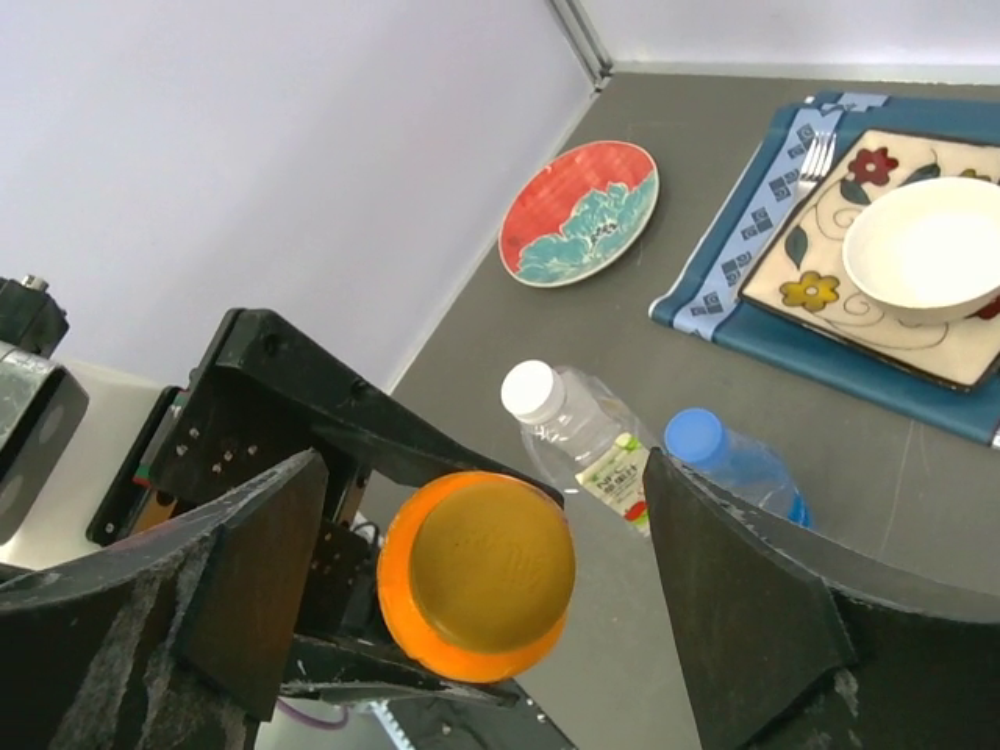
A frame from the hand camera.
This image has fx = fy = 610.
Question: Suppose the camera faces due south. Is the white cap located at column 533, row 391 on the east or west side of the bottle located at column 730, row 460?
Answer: East

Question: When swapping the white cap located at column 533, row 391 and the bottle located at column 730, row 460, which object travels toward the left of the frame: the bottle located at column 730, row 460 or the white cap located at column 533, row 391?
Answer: The bottle

